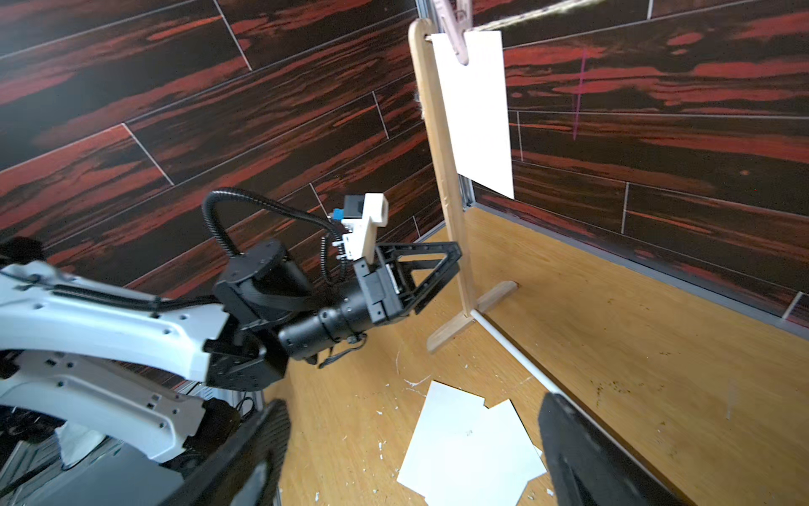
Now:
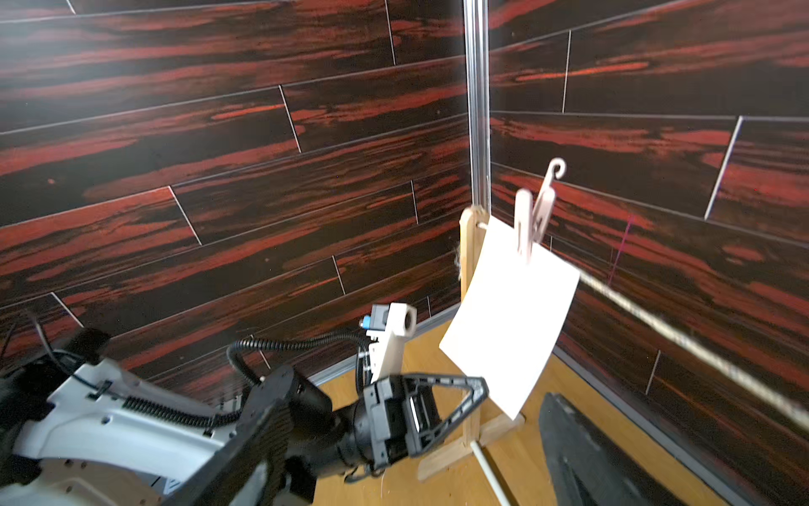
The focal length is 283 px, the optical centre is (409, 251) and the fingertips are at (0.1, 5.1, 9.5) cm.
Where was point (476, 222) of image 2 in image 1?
[423, 35]
